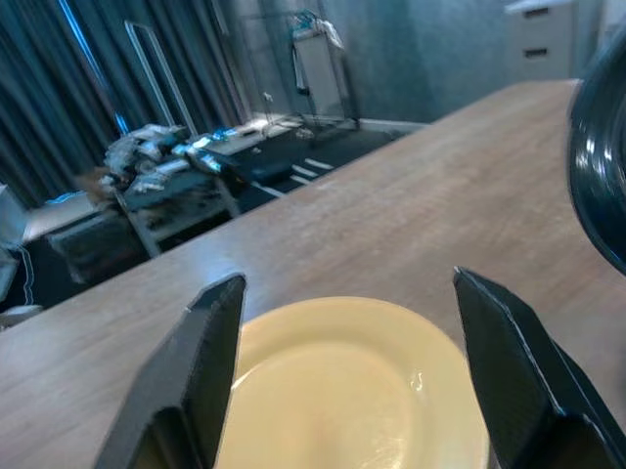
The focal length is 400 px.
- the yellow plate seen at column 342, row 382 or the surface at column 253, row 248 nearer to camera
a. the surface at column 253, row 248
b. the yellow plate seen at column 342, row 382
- b.
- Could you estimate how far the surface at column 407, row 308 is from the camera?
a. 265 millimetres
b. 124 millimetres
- a.
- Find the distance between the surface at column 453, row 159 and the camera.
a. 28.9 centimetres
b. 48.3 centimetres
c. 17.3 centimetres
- b.
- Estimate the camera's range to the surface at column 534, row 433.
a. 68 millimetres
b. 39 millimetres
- a.
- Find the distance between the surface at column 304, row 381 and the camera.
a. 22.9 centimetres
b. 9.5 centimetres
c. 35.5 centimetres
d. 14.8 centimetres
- a.
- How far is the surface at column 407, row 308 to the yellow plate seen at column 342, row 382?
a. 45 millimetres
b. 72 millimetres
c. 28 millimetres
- b.
